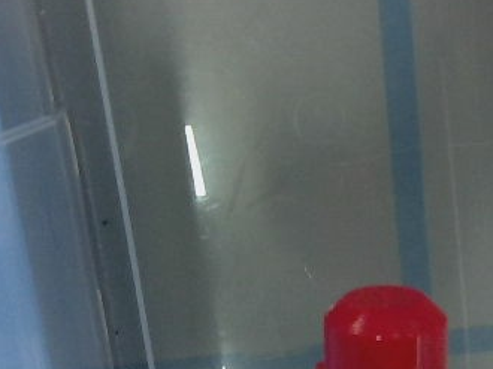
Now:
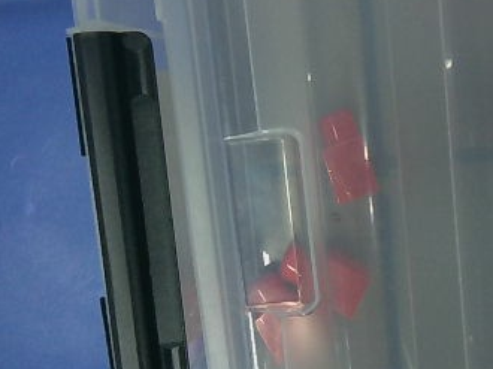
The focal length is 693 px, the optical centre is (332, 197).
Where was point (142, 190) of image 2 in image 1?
out of view
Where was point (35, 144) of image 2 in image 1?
out of view
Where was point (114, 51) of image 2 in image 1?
out of view
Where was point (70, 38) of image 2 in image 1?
out of view
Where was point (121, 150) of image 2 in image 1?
out of view
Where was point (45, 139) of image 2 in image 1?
out of view
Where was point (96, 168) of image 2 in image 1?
out of view
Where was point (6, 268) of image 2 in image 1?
out of view
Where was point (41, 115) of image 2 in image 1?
out of view
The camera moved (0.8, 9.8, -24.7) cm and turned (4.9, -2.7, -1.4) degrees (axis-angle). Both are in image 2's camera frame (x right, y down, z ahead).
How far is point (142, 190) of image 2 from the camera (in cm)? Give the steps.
Same point in image 1: out of view, so can't triangulate
Depth ~ 32.2 cm
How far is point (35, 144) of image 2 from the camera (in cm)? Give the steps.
Same point in image 1: out of view, so can't triangulate
Depth ~ 48.0 cm
